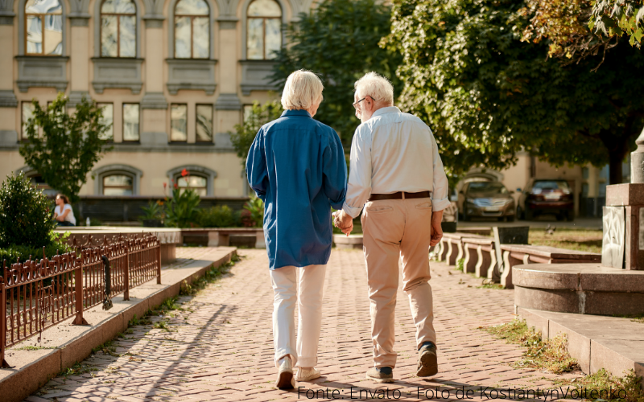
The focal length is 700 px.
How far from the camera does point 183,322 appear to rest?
6953 millimetres

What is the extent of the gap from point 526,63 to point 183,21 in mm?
19841

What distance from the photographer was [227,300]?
8.64 meters

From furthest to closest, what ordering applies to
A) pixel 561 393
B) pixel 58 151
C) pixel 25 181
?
pixel 58 151 → pixel 25 181 → pixel 561 393

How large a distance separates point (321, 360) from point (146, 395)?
144 centimetres

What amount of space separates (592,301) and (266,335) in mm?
2825

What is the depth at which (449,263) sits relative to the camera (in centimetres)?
1343

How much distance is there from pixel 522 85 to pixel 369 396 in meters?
11.4

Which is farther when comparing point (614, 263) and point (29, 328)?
point (614, 263)

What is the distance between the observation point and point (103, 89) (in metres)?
30.2

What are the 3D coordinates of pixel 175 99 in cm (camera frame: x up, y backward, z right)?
(448, -3062, -642)

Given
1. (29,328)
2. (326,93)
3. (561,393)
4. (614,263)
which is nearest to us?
(561,393)

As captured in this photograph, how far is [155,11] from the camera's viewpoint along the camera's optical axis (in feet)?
98.9

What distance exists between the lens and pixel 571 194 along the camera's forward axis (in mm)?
31406

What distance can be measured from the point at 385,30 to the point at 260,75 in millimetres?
7035

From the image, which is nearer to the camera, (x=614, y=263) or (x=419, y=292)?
(x=419, y=292)

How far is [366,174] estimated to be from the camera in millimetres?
4578

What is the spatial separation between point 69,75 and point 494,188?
19448 millimetres

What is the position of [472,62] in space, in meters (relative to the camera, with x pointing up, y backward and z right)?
(2.90, -14.57, 3.14)

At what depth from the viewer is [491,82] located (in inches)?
571

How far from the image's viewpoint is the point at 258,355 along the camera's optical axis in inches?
214

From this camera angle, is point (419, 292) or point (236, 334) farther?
point (236, 334)

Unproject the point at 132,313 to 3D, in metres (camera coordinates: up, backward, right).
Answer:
(-1.08, -6.68, -1.82)
